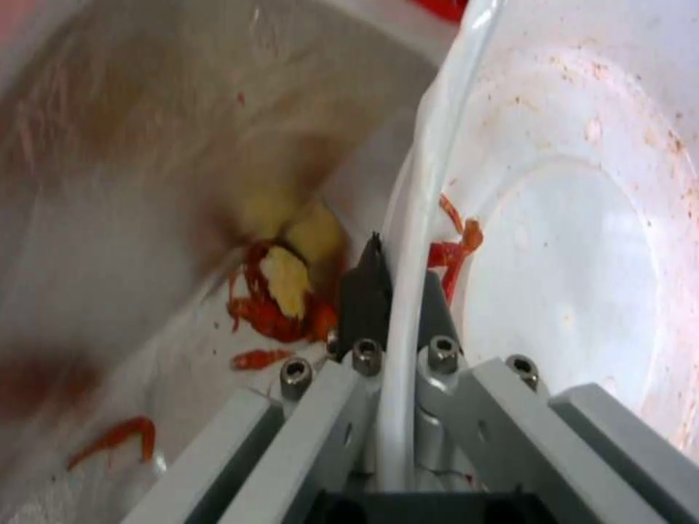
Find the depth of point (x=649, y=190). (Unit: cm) 17.3
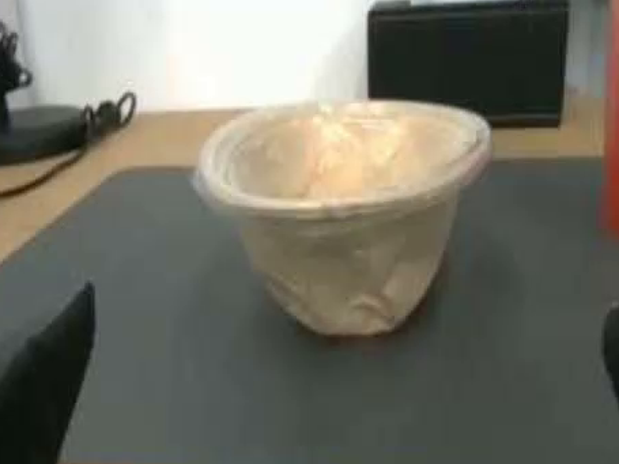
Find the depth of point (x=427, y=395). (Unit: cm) 29.0
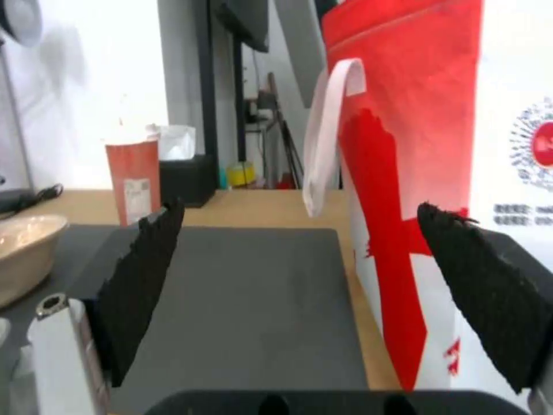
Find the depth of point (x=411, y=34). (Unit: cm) 20.0
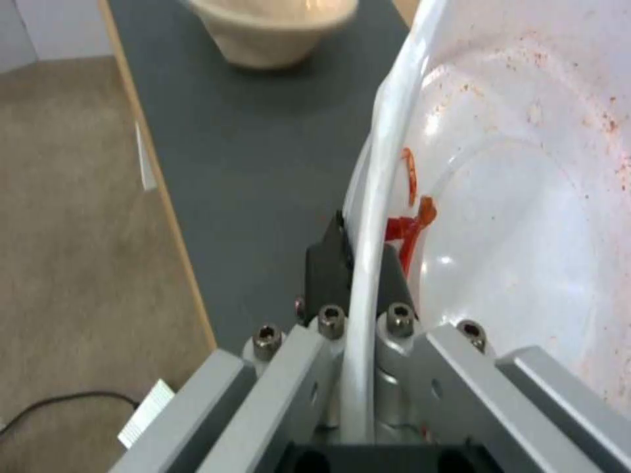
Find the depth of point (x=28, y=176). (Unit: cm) 93.6
